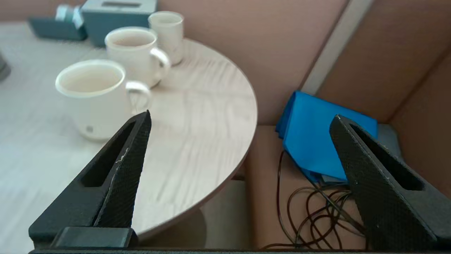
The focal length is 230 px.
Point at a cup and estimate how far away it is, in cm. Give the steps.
Pixel: (93, 97)
Endpoints: (72, 118), (123, 67)
Size in the image = √((123 − 72)² + (118 − 67)²) = 72 px
Physical size ≈ 10.2 cm
Distance = focal length × physical size ÷ size in the image = 230 × 10.2 ÷ 72 = 32.6 cm
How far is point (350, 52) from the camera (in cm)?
64.0
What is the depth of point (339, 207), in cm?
63.4
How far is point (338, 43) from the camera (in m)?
0.646
